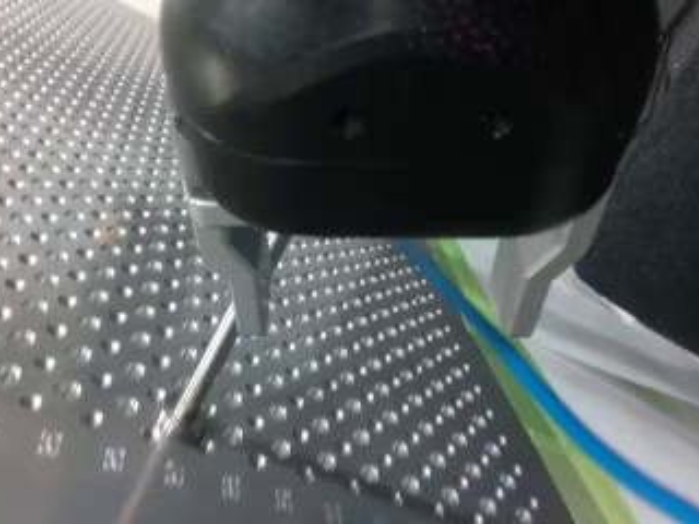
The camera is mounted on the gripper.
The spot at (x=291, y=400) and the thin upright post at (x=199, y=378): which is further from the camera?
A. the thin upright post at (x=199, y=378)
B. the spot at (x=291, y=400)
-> B
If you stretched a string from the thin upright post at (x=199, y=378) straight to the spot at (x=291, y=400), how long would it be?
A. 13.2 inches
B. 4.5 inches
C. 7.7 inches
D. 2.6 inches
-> D
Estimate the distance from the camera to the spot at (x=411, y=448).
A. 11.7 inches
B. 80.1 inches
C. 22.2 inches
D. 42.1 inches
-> A
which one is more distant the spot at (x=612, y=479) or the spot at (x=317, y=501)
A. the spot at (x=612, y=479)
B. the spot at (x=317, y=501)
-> A
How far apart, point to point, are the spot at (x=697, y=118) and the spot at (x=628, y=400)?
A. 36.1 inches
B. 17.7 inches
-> B
